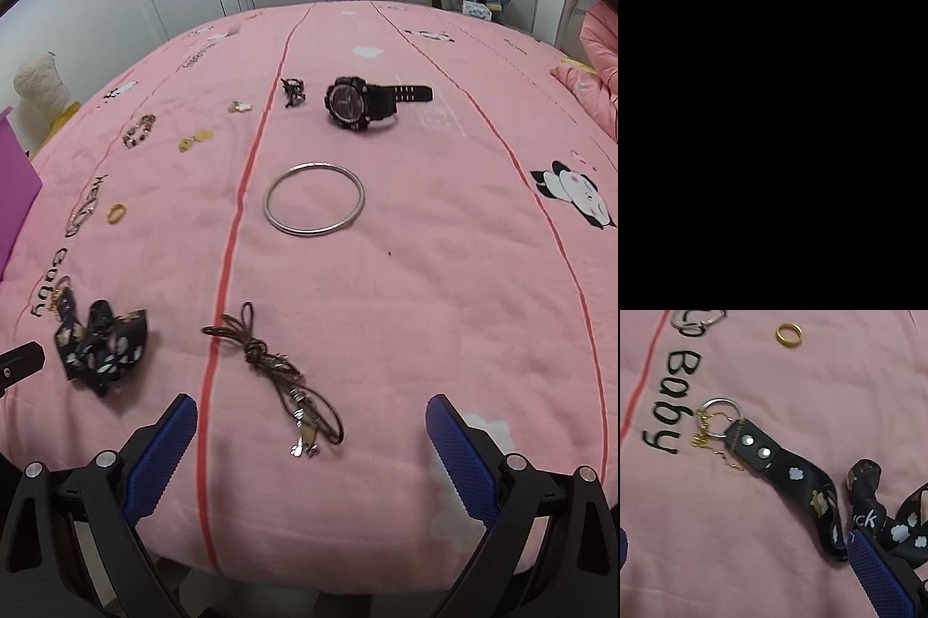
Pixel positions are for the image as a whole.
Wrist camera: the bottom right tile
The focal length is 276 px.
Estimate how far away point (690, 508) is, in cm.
15.1
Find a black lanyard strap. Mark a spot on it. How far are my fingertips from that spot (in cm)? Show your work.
Where the fingertips would meet: pixel (737, 521), depth ≈ 13.1 cm
Black lanyard strap: pixel (809, 482), depth ≈ 14.8 cm
Forward = object depth - fingertip depth = 14.8 - 13.1 = 1.7 cm
Right of the fingertips ≈ 3.9 cm
Down from the fingertips ≈ -1.7 cm
Total distance = √(forward² + right² + down²) = √(1.7² + 3.9² + (-1.7)²) = 4.6 cm
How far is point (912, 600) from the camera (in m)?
0.059
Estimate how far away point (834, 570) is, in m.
0.142
